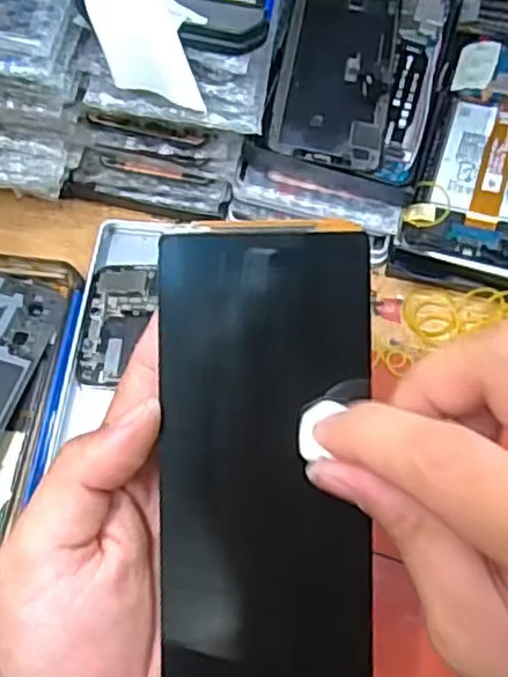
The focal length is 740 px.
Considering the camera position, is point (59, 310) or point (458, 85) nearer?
point (59, 310)

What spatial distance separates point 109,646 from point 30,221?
0.299 m

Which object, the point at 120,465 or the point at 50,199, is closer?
the point at 120,465

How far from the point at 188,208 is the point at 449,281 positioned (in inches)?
6.37

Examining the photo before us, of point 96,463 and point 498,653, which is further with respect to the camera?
point 96,463

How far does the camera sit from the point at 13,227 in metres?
0.458

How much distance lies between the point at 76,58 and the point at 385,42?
0.194 metres

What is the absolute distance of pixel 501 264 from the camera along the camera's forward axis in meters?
0.425

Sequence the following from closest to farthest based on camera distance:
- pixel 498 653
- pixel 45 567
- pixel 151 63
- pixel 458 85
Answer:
pixel 498 653, pixel 45 567, pixel 151 63, pixel 458 85

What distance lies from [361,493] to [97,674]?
10.0 centimetres

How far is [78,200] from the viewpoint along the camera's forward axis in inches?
18.30

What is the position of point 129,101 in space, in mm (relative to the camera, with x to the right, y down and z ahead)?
(-63, -120, 367)

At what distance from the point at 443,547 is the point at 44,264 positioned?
311mm

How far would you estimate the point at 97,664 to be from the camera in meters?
0.230

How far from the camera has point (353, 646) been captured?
0.246 metres

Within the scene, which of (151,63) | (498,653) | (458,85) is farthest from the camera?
(458,85)

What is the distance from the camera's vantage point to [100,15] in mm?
337

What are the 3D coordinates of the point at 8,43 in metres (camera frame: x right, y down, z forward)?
(-0.115, -0.138, 0.336)

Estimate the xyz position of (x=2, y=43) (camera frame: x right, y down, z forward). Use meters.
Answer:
(-0.118, -0.139, 0.336)

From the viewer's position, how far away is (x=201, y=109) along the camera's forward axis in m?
0.360

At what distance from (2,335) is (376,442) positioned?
0.276 metres

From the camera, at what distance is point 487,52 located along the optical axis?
1.544 ft

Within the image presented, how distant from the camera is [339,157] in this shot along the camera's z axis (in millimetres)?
421
